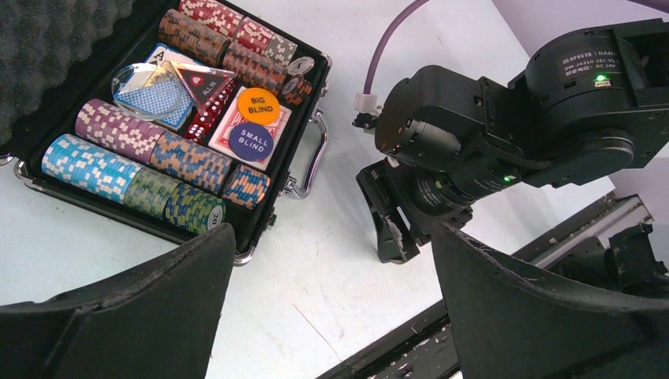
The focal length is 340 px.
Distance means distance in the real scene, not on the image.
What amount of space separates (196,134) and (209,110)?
0.034m

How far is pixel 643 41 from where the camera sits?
191 millimetres

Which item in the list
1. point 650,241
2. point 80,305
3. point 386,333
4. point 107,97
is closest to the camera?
point 80,305

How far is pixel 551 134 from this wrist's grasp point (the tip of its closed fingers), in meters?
0.148

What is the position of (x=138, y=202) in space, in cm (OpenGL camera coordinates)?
(-17.2, -1.0, -29.4)

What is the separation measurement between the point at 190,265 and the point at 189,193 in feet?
0.741

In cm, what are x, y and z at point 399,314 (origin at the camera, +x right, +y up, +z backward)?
(7.3, -14.3, -39.2)

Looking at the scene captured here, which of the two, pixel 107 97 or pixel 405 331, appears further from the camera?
pixel 405 331

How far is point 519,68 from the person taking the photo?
70.0 cm

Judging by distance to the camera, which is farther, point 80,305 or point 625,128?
point 625,128

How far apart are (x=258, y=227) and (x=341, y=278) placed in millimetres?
115

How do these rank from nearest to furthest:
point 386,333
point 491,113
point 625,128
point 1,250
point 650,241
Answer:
point 625,128 → point 491,113 → point 1,250 → point 386,333 → point 650,241

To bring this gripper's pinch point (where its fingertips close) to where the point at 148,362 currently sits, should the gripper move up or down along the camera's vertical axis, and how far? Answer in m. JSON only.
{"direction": "down", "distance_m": 0.024}

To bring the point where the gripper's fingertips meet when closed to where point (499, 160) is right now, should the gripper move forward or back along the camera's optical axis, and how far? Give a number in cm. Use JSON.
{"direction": "forward", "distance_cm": 8.3}

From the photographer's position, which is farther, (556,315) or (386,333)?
(386,333)

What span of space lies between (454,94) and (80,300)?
215mm

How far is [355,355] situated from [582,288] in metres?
0.318

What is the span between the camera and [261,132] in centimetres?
37.9

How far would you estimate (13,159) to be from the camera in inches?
10.73

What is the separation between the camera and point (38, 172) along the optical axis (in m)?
0.280

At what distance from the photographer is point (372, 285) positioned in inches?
15.45

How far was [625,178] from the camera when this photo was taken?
2.256ft

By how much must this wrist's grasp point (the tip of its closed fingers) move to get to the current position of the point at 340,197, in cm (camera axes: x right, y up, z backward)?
(0.7, 1.0, -27.1)

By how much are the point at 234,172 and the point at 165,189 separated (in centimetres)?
6.8

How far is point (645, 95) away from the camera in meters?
0.177

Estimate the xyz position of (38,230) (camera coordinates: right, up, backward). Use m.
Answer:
(-0.259, -0.035, -0.292)

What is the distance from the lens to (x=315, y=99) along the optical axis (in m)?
0.421
